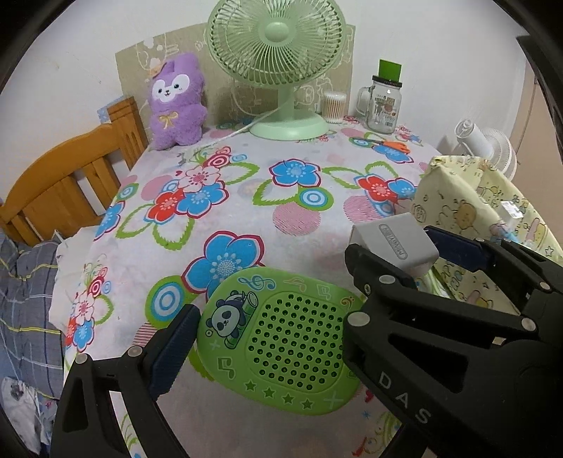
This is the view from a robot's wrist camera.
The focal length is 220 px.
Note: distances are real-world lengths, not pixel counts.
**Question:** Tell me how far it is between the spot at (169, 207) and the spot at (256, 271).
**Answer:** 0.208 m.

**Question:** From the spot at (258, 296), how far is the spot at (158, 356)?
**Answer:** 0.061 m.

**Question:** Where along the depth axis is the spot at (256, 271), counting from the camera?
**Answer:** 0.121 m.

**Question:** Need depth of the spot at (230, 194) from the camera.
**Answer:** 0.272 m.

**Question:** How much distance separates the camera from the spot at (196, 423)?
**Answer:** 0.111 m.

